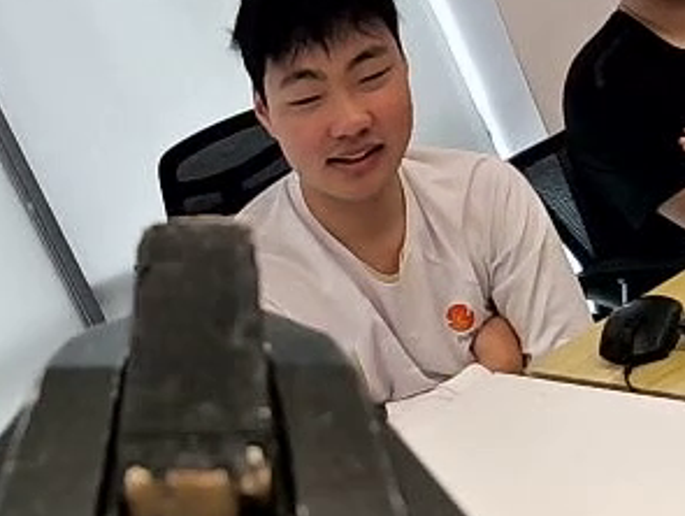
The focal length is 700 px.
Of point [217, 177] and point [604, 442], the camera is farther from point [217, 177].
The distance of point [604, 503] from point [375, 470] is about 496 mm.
Point [375, 470] lies at roughly 65 mm from the camera.
The Euclidean distance from point [142, 456] to point [604, 442] measures 575 mm.
